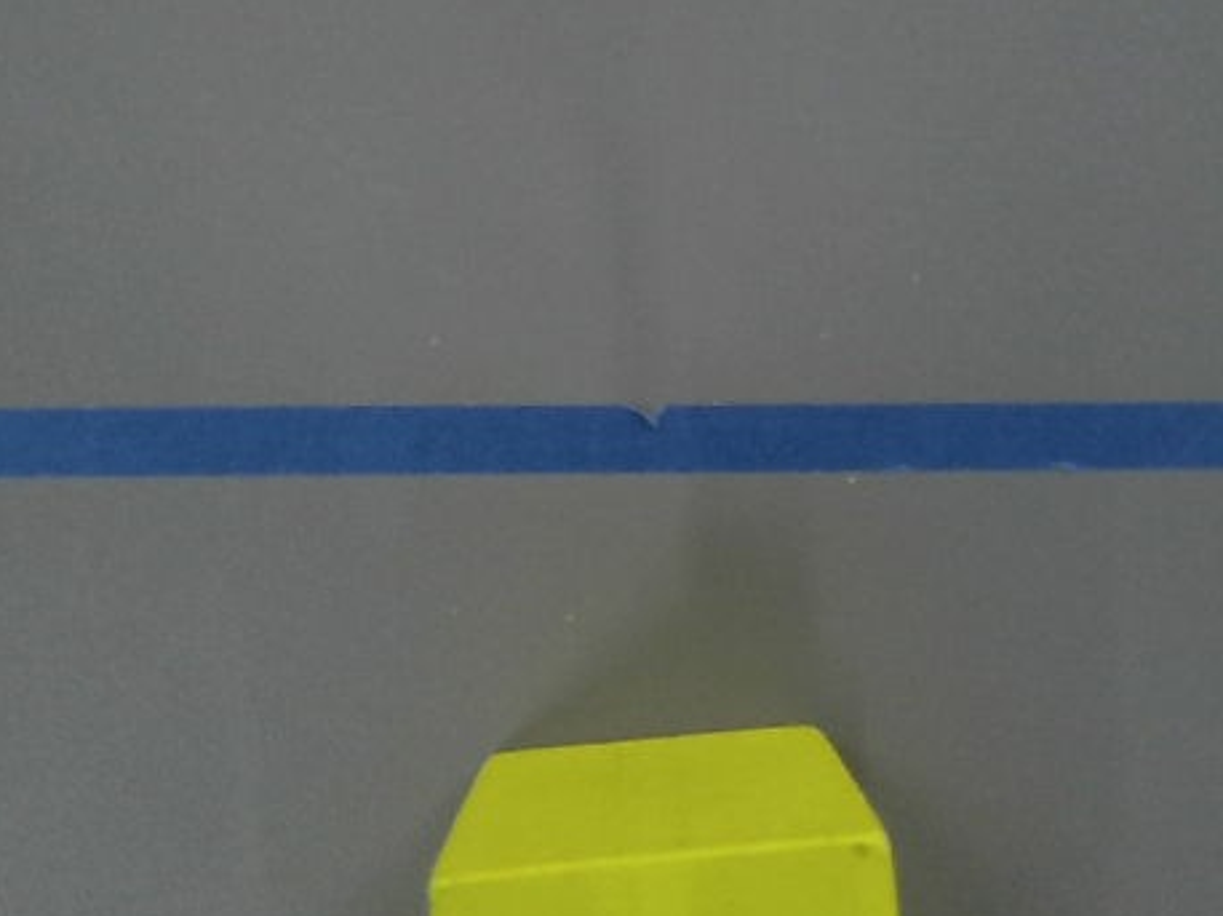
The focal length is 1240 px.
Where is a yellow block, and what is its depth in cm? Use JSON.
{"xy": [703, 863], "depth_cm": 13.2}
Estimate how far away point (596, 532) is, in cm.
18.0
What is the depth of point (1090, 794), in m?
0.181
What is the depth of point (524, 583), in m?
0.180
